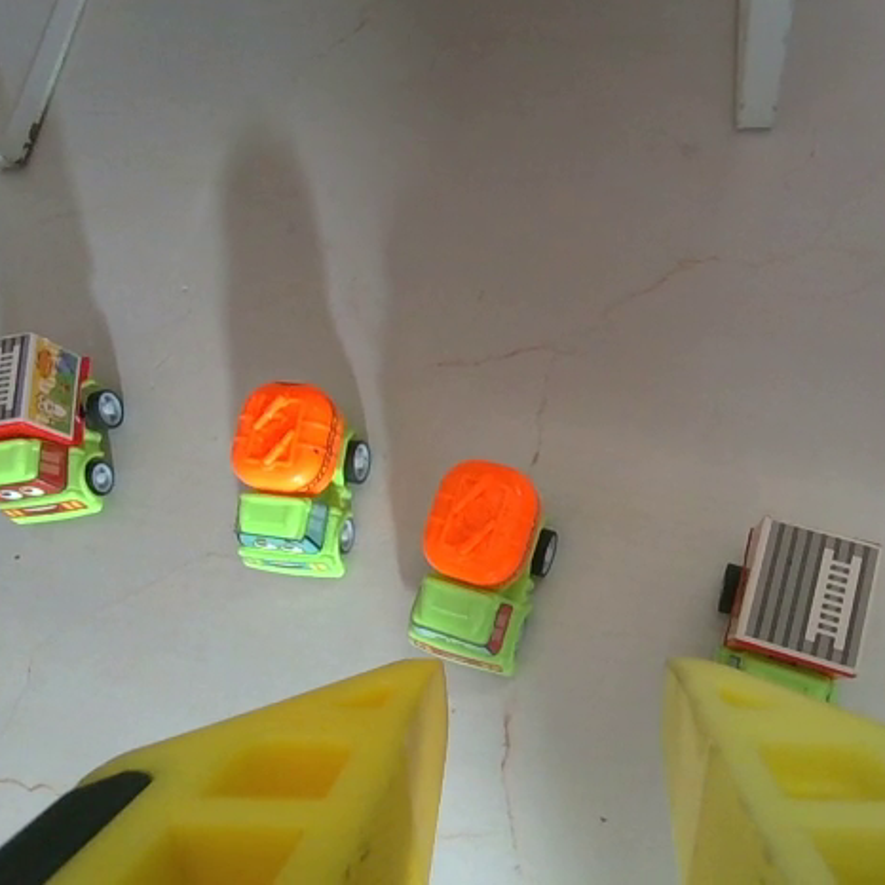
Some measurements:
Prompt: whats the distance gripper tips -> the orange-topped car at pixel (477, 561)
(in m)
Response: Approx. 0.084 m

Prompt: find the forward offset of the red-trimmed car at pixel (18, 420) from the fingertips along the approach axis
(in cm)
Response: Approx. 11.6 cm

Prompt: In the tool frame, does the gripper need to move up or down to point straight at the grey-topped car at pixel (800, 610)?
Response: Down

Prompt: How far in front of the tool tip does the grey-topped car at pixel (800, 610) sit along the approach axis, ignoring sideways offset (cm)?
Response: Approx. 5.7 cm

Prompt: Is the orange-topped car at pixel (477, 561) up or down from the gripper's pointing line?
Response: Down

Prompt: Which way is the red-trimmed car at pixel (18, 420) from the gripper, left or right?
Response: Left

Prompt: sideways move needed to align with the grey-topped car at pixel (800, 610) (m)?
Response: 0.053 m right

